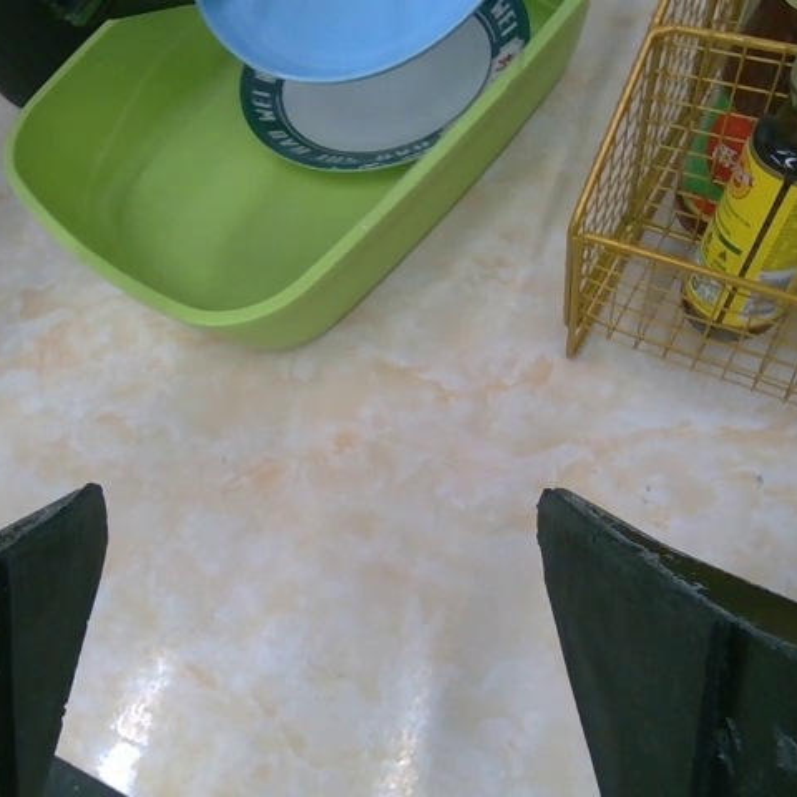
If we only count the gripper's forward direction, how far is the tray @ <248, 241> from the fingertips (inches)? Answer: 12
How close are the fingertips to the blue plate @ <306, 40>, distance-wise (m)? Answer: 0.34
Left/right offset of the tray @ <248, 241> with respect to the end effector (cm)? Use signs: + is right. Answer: -6
